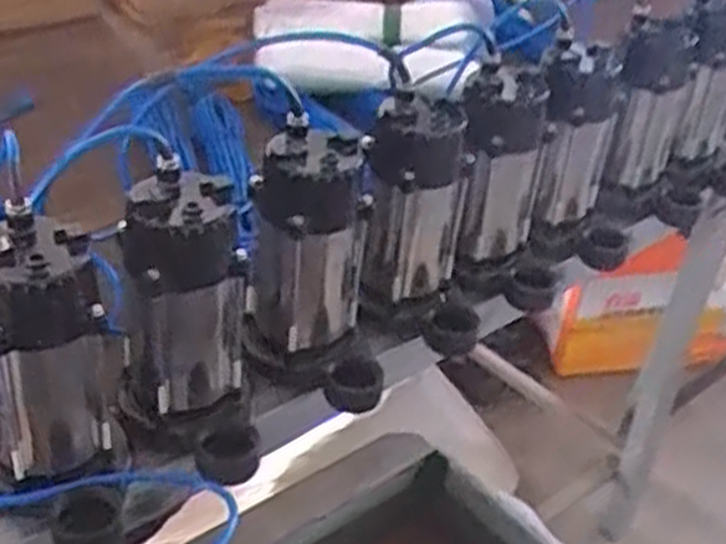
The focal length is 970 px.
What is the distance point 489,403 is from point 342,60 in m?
1.004

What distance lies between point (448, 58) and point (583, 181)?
0.880 ft

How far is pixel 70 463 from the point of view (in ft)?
2.588

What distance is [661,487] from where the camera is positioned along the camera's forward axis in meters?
1.722

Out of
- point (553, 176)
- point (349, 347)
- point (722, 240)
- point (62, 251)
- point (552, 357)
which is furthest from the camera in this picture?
point (552, 357)

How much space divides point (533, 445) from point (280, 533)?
1.382m

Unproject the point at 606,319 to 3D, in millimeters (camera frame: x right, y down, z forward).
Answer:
(501, 99, 2027)

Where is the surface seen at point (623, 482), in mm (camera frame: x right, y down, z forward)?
(452, 366, 1706)

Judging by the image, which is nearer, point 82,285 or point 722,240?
point 82,285

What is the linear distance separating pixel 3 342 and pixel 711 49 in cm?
88.6

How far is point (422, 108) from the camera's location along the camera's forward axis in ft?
3.009

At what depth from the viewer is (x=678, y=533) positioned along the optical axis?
1705mm

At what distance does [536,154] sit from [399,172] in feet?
0.562

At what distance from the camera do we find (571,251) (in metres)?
1.131

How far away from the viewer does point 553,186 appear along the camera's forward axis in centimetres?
106.8

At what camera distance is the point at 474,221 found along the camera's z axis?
39.83 inches

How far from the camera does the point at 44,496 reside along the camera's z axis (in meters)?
0.744

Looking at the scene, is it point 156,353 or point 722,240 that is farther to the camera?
point 722,240

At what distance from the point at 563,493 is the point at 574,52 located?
907mm

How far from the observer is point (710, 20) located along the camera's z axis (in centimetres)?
115.4

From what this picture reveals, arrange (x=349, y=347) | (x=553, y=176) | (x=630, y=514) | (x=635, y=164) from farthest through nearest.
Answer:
(x=630, y=514)
(x=635, y=164)
(x=553, y=176)
(x=349, y=347)

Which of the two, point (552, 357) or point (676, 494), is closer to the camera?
point (676, 494)

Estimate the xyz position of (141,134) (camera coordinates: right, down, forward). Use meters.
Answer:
(-0.170, -0.106, 0.737)
